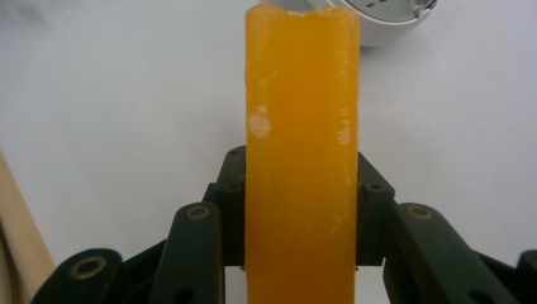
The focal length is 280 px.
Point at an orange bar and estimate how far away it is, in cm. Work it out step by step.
Location: (303, 47)
Edge pixels: (247, 153), (356, 153)
Size in the image = 356 - 247 = 109 px
Physical size ~ 3.0 cm
Depth = focal length * physical size / size in the image = 280 * 3.0 / 109 = 7.7 cm
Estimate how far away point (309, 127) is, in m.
0.07
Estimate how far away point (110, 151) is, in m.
0.21
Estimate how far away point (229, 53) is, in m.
0.23
